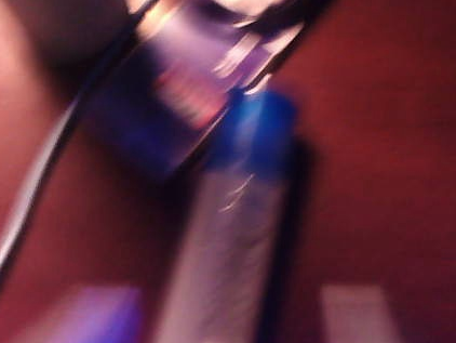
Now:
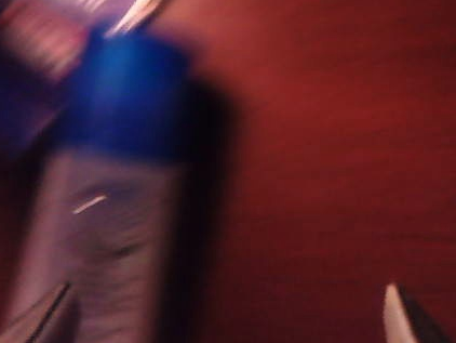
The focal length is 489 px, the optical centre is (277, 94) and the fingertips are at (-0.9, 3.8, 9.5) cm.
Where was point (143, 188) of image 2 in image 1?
[264, 200]
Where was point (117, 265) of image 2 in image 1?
[247, 253]
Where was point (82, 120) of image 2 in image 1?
[229, 149]
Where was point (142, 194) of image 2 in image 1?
[263, 203]
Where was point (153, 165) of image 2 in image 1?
[271, 184]
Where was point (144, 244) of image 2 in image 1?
[264, 240]
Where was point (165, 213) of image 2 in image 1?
[276, 220]
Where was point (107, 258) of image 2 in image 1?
[242, 246]
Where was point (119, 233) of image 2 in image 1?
[249, 229]
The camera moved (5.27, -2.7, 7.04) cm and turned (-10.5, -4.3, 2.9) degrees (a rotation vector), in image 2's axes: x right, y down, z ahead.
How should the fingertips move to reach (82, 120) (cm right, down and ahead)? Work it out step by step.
In image 1: (229, 149)
Lens distortion: small
Without the rotation = (229, 149) rotated by (10.5, 4.3, -2.9) degrees = (267, 60)
Disparity in x = 267 - 82 = 185 px
Pixels from centre = 267 - 277 = -10 px
Depth = (focal length · move right - pixels from centre · move ahead) / disparity = (489 · 5.27 - (-10) · 7.04) / 185 = (2577.03 - (-70.4)) / 185 = 2647.43 / 185 = 14.3 cm
Right of the camera = (x - centre x) · depth / focal length = (82 - 277) · 14.3 / 489 = -5.7 cm
Down from the camera = (y - centre y) · depth / focal length = (120 - 94) · 14.3 / 489 = 0.8 cm
From the fingertips = (right, down, depth) - fingertips = (-5.7, 0.8, 14.3) - (-0.9, 3.8, 9.5) = (-4.8, -3.0, 4.8) cm
Would the fingertips close on that exact spot? no
